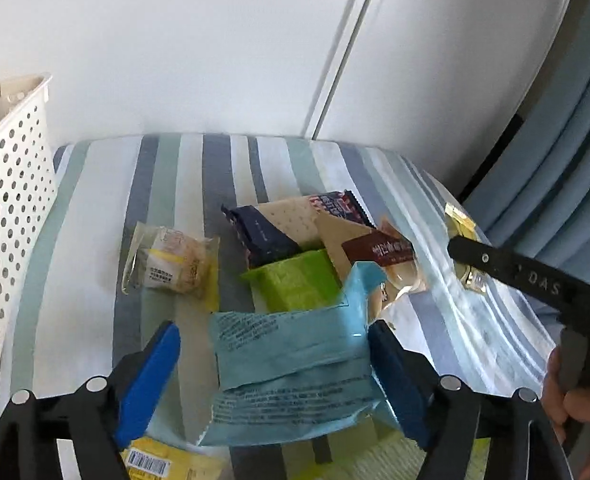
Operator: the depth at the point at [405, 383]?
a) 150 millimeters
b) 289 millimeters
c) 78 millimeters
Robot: c
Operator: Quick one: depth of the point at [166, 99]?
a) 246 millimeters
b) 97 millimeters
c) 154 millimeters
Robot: a
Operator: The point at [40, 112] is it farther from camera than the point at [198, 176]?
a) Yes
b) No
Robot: b
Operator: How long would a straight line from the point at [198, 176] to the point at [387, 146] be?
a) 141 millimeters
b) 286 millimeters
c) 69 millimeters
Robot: b
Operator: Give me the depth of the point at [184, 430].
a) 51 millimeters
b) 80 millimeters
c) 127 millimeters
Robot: c
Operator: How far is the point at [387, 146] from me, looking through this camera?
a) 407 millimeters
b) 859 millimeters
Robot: a
